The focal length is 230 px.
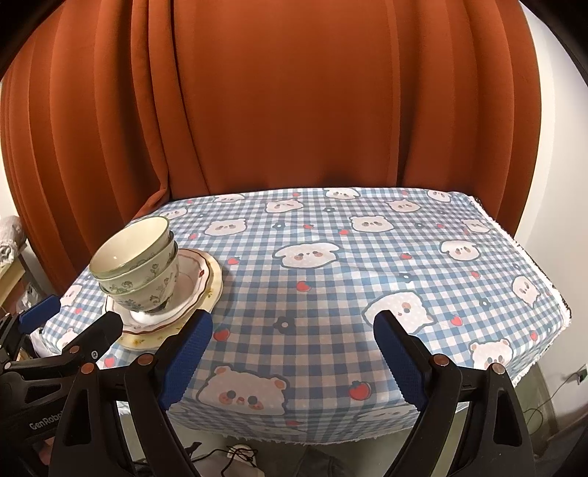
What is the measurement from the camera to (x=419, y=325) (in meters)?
0.27

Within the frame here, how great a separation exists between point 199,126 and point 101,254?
475 mm

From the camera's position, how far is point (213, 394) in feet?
0.67

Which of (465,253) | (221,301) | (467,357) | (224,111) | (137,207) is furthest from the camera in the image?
(137,207)

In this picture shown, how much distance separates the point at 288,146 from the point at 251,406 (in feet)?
2.00

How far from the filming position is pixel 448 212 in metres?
0.54

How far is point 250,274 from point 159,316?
16.4cm

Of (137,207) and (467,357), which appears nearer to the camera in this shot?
(467,357)

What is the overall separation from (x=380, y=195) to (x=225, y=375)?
60.9 cm

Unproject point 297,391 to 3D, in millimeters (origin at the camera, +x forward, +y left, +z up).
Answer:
(211, -5, -150)

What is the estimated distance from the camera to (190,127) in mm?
535

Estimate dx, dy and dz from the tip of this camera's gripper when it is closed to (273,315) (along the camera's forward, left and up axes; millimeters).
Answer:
(170, 27, -51)

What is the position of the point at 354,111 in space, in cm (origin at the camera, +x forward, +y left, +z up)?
(51.5, -16.8, 38.2)

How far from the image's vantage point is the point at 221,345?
0.857 ft

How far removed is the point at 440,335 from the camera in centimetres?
24.6

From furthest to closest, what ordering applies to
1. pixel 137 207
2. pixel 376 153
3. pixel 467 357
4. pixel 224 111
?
pixel 137 207 > pixel 376 153 > pixel 224 111 > pixel 467 357

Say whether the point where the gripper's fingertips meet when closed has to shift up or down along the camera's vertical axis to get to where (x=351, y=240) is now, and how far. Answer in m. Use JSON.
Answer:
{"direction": "up", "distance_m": 0.059}

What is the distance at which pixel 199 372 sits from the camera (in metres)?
0.23

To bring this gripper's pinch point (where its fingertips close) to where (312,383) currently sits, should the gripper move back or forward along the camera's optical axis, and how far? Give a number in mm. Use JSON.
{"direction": "forward", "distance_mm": 89}

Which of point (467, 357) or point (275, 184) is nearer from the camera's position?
point (467, 357)

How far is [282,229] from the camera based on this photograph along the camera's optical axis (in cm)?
48.4

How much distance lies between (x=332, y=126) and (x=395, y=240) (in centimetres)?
35.9

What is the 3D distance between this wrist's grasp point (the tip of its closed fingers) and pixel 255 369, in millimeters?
150

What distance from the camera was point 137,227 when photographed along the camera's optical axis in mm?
271

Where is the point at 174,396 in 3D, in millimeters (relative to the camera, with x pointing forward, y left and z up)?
(65, 45, -56)

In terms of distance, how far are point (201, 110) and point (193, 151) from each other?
127 millimetres

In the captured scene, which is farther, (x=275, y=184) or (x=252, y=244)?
(x=275, y=184)
